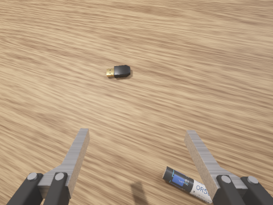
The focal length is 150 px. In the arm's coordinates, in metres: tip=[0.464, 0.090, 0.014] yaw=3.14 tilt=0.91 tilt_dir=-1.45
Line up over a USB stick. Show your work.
USB stick: at (119, 71)
Going straight down, the gripper lands at: (141, 145)
Offset right in the picture ≈ -0.030 m
Offset up in the picture ≈ 0.108 m
Picture right, in the arm's axes = (cos(yaw), sin(yaw)) = (cos(3.14), sin(3.14)) = (-1.000, 0.002)
Picture up, in the arm's axes = (-sin(yaw), cos(yaw)) = (-0.002, -1.000)
Move = offset right · picture right + offset up · picture up = -0.030 · (-1.000, 0.002) + 0.108 · (-0.002, -1.000) = (0.030, -0.108) m
New position = tip + move = (0.464, 0.090) + (0.030, -0.108) = (0.494, -0.018) m
Distance to move = √(0.030² + (-0.108)²) = 0.112 m
Lined up before the move (within 0.02 m)? 0.112 ≥ 0.02, so no
